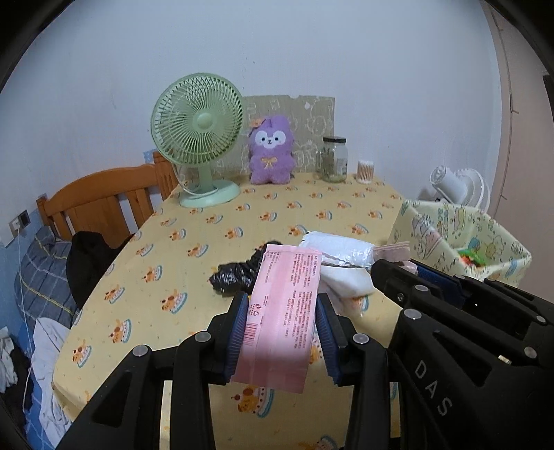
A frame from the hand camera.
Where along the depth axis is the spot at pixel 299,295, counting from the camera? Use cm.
11.8
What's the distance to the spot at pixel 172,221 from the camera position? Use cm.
44.6
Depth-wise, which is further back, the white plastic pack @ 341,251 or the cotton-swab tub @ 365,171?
cotton-swab tub
